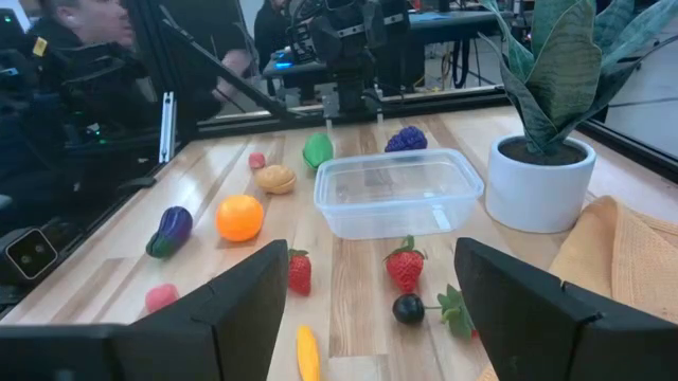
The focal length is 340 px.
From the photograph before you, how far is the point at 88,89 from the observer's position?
0.741m

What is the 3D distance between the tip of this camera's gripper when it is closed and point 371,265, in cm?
23.8

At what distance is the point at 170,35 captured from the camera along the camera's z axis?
2.168 ft

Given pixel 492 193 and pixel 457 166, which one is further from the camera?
pixel 457 166

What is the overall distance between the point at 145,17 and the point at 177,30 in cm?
5.6

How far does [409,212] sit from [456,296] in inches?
4.01

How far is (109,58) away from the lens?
32.37 inches

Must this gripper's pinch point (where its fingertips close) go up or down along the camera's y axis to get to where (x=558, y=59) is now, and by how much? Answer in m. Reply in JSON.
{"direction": "up", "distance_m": 0.126}

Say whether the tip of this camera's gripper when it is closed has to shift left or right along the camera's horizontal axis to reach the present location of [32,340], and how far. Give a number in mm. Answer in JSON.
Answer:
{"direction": "left", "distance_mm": 42}

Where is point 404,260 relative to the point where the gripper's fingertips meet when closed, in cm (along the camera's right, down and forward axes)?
(4.5, 4.2, 19.2)

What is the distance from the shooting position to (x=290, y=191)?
0.494 metres

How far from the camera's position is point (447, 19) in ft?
3.674

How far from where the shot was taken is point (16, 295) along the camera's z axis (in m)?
0.351

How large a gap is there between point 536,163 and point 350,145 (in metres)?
0.338

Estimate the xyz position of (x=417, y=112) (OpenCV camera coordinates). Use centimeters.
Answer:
(16.4, -16.8, 73.3)

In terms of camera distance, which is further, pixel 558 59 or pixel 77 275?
pixel 77 275

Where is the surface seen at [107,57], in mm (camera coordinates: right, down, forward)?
(-560, -322, 819)

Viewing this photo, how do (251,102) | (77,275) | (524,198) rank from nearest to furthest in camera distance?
(524,198)
(77,275)
(251,102)

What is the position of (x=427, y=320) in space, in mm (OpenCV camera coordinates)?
(69, 103, 275)

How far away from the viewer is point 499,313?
8.2 centimetres

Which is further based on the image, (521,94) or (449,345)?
(521,94)

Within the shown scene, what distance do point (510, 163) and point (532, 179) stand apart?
25 millimetres

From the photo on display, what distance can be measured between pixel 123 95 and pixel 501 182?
33.37 inches

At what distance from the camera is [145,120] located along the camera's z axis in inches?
33.05

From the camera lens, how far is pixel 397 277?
301 mm

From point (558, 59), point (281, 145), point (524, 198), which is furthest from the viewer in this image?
point (281, 145)

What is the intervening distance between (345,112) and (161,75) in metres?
0.380
